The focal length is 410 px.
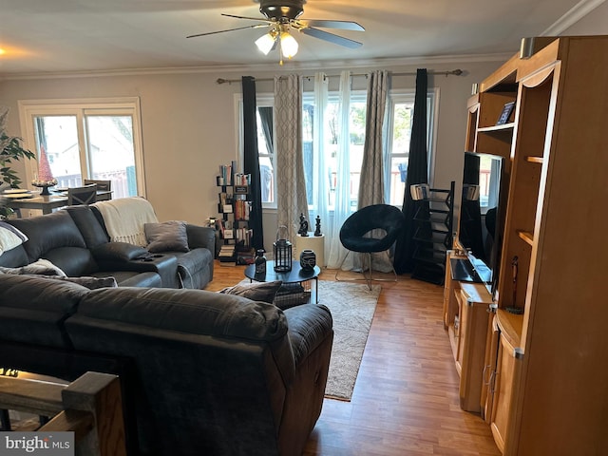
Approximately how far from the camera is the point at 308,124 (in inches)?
206

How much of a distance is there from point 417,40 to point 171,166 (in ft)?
12.0

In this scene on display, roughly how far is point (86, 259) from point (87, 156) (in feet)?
10.9

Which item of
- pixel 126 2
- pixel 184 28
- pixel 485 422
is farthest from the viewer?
pixel 184 28

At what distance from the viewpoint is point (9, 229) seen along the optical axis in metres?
3.05

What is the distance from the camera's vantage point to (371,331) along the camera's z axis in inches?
137

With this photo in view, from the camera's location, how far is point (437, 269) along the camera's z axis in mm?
4719

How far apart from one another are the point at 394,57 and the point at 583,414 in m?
4.09

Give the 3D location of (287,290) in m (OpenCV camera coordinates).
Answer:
(-0.11, 0.42, 2.79)

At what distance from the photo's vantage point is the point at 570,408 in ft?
5.98

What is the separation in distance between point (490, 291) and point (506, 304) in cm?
24

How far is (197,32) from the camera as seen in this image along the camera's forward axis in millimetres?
3723

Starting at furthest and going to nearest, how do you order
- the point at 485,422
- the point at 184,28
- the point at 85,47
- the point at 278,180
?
the point at 278,180, the point at 85,47, the point at 184,28, the point at 485,422

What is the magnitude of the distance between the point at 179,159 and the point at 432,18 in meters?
3.85

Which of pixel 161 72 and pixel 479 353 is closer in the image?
pixel 479 353

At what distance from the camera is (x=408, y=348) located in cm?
319

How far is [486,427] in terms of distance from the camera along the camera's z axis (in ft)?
7.53

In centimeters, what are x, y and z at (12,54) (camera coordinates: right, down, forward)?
(-339, -202, 475)

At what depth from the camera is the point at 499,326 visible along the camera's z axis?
6.75ft

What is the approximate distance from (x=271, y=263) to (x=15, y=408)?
2939mm

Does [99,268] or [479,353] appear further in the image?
[99,268]

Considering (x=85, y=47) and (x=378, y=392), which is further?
(x=85, y=47)

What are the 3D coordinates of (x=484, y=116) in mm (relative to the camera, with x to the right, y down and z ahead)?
(1444, -890, 3256)
